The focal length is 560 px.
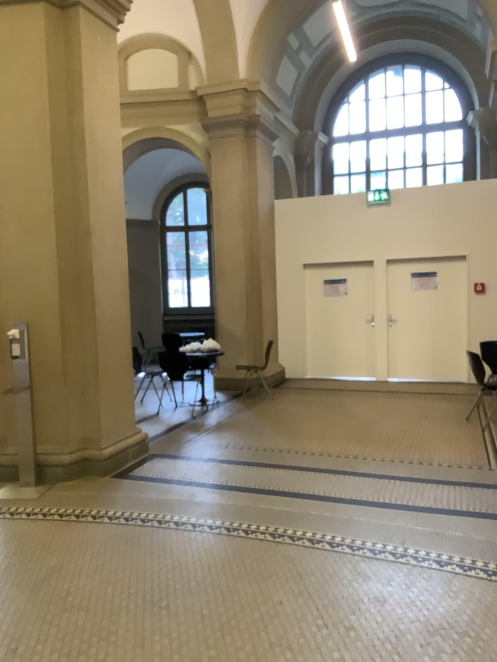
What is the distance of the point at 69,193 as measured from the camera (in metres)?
4.70

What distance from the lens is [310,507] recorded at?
3.93 metres

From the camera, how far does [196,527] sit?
11.9ft

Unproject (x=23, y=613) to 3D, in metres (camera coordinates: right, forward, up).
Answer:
(-1.10, 2.71, -1.38)

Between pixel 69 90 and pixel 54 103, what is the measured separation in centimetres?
18

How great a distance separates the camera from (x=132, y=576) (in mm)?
3010

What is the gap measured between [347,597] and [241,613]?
0.54 metres

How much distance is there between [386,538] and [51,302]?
314 centimetres

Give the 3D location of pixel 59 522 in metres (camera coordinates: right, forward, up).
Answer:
(-1.28, 3.76, -1.31)

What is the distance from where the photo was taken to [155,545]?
11.1 ft

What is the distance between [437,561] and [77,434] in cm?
307

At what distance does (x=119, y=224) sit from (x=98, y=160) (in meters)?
0.58

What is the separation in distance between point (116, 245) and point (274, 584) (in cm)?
320

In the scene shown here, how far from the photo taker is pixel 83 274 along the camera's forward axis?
4.78 m

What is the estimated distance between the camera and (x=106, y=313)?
4.89 metres

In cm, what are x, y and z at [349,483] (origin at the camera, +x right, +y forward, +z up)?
(78, 437, -121)

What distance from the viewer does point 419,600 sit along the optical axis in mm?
2717

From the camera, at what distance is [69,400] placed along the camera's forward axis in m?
4.75
